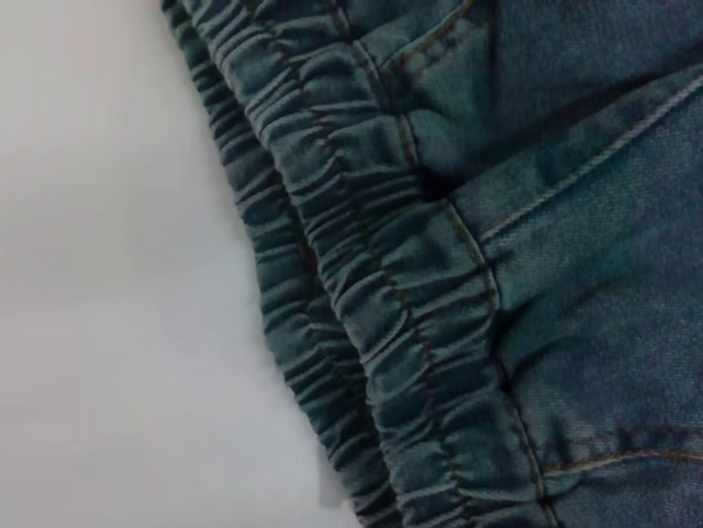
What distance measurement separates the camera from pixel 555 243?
19.6 cm

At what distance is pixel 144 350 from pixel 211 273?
33 mm

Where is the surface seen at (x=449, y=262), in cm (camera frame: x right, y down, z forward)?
(3.0, -0.1, 19.3)

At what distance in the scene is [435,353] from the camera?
0.196m

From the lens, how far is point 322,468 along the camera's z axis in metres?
0.215

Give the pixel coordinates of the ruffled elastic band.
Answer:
(363,297)

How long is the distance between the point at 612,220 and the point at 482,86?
0.057 metres

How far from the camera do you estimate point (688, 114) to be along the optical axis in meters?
0.191

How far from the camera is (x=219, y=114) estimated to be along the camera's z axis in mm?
216

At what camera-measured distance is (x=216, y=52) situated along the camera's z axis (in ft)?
0.669

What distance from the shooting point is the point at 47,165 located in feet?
0.737

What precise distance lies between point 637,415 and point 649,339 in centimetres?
2.3

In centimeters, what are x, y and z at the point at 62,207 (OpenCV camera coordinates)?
(-9.4, -2.0, 22.4)

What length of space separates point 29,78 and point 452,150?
0.142 m

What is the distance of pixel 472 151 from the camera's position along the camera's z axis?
0.681 ft
